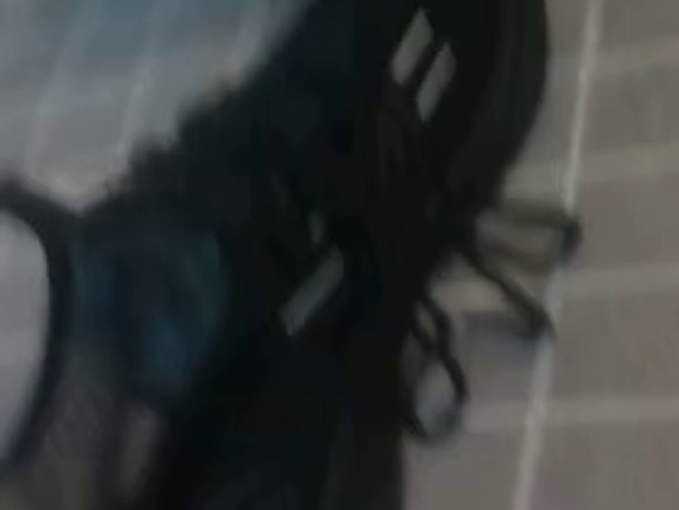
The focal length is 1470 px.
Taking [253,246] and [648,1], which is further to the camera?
[648,1]

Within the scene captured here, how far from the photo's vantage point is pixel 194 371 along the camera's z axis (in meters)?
0.384

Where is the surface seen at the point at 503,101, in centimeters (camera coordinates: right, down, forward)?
(4.8, -4.5, 42.5)

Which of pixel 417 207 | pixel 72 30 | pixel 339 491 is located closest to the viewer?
pixel 339 491

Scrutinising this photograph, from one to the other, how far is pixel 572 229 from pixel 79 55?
262mm

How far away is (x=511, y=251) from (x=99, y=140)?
201 millimetres

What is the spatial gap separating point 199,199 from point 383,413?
76 millimetres

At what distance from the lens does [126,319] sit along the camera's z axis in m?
0.386

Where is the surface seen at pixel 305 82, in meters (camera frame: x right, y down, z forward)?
(-0.010, -0.051, 0.436)

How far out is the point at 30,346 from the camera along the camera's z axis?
0.517 meters

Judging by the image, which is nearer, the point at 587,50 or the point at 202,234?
the point at 202,234

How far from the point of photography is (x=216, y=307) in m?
0.385

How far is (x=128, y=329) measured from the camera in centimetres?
38.5

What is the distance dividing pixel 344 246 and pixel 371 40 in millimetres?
71

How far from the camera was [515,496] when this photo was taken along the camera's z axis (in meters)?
0.379

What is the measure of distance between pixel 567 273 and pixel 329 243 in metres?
0.066

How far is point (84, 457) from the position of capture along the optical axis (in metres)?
0.375

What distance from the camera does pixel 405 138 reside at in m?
0.421

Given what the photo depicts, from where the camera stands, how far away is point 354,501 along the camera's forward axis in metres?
0.381

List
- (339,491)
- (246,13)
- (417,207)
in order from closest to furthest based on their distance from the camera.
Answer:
(339,491) < (417,207) < (246,13)

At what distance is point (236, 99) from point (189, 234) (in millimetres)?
69

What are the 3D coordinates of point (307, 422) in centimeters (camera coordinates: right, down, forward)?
(-0.8, 4.3, 38.7)

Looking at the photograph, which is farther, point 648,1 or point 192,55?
point 192,55
